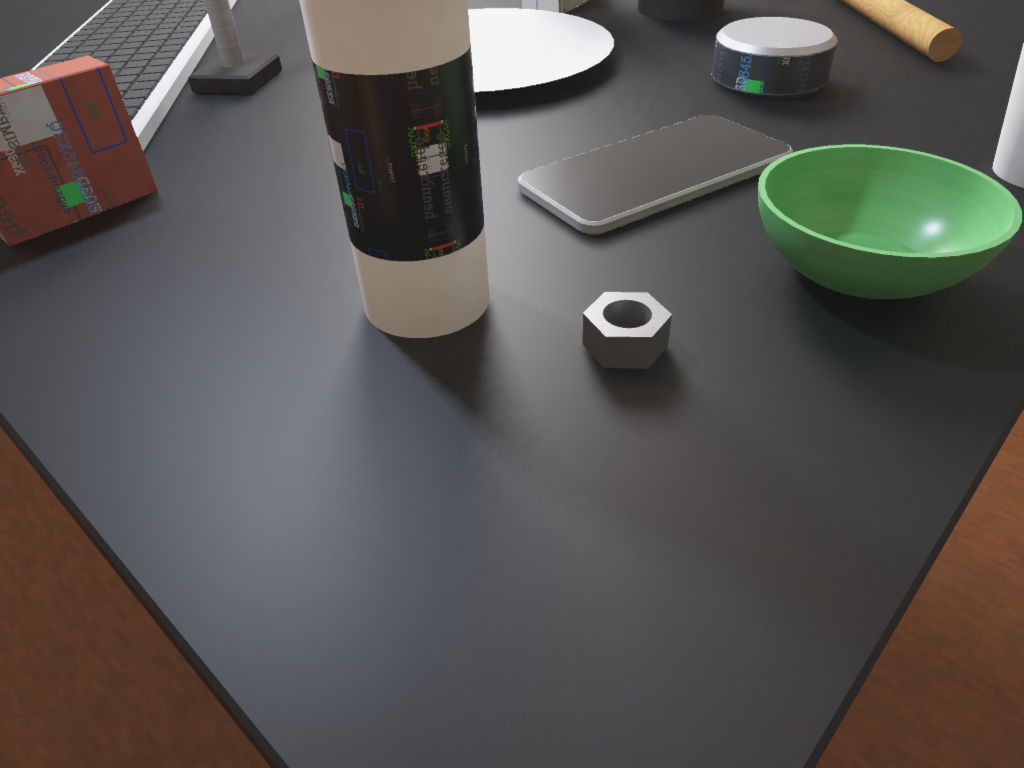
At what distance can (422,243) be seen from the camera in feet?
0.977

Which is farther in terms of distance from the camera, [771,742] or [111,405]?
[111,405]

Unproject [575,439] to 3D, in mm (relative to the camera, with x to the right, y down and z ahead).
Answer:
(24, 21, 277)

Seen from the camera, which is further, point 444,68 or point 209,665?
point 444,68

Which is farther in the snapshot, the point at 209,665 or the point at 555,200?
the point at 555,200

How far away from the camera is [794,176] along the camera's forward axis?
14.54 inches

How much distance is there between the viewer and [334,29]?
0.812 ft

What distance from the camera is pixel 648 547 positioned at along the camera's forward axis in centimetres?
23.8

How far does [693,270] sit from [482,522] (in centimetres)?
18.3

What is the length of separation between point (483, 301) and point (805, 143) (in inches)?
10.49

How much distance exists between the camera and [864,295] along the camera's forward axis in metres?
0.321

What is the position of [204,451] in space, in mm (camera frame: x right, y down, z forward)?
(-118, 26, 280)

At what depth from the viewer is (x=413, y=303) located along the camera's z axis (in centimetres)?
31.7

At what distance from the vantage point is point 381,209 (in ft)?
0.946

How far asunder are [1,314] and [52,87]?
12.9cm

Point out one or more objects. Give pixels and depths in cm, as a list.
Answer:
- phone (650, 172): 42.8 cm
- can (773, 57): 50.7 cm

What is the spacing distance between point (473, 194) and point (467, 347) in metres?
0.066

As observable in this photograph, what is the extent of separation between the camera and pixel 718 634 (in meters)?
0.214
